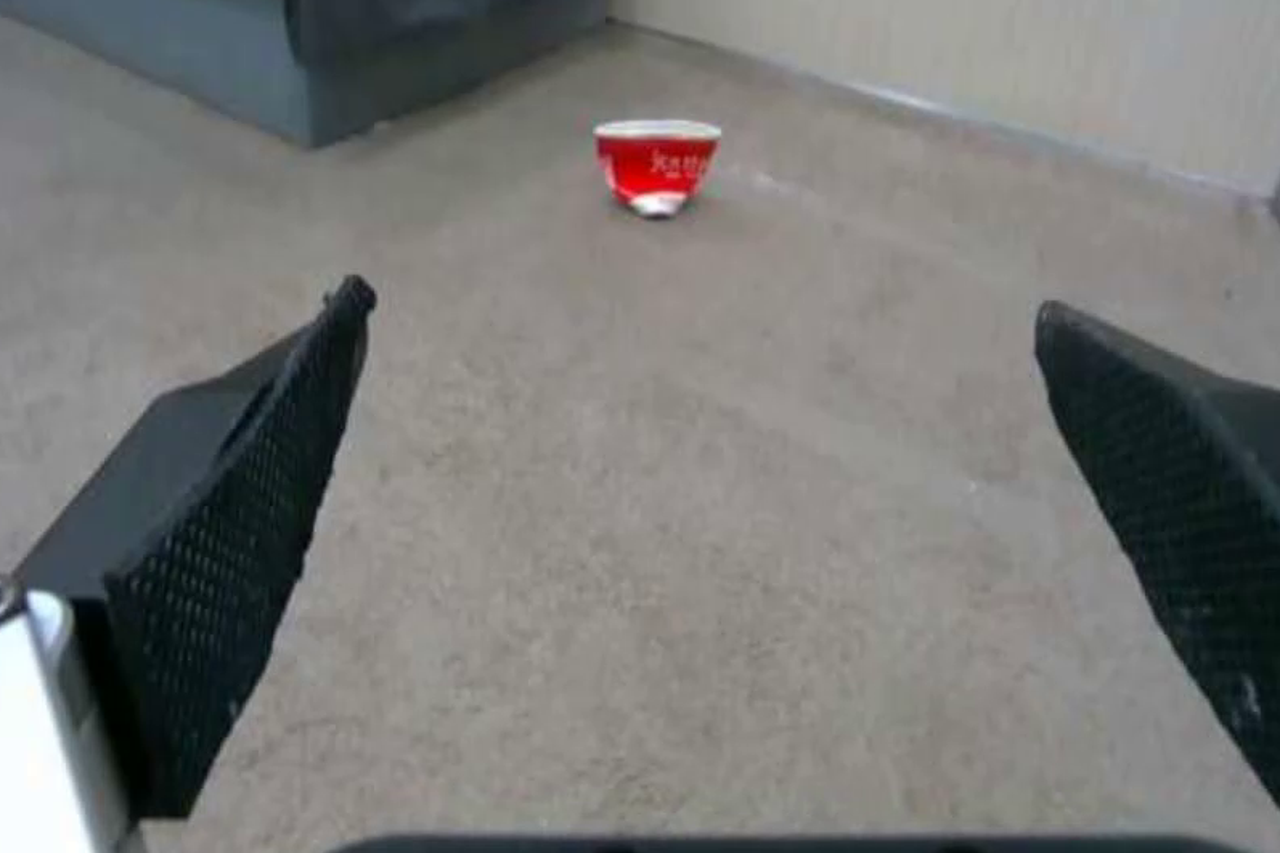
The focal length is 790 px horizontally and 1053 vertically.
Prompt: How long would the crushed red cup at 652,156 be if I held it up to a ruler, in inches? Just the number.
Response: 5.2

